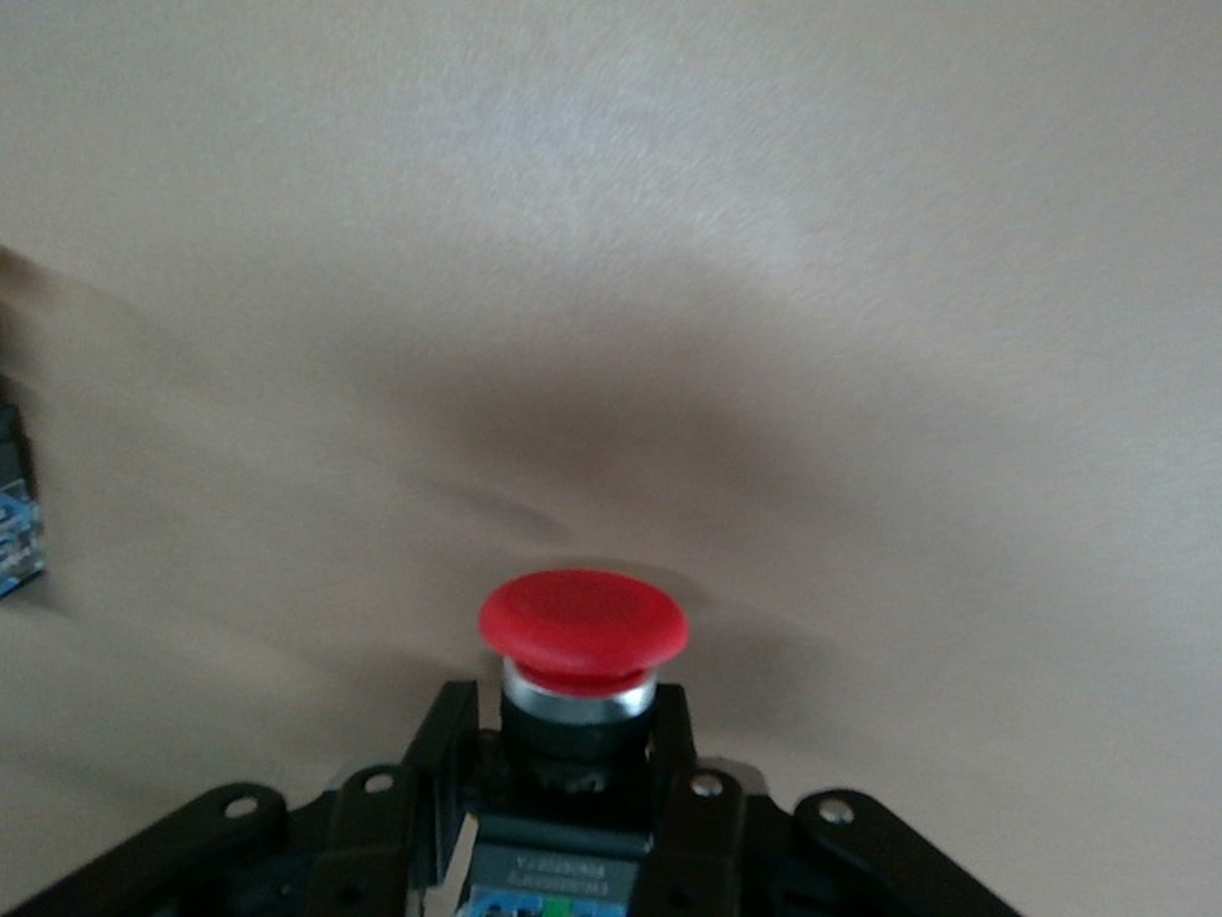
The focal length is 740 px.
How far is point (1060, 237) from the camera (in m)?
0.153
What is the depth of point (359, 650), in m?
0.179
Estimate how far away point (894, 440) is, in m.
0.164
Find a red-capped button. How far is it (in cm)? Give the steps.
Location: (583, 631)
Edges: (482, 633), (686, 633)
Apparent size = 686 - 482 = 204 px
Actual size: about 3.9 cm
Depth = focal length * actual size / apparent size = 740 * 3.9 / 204 = 14.1 cm
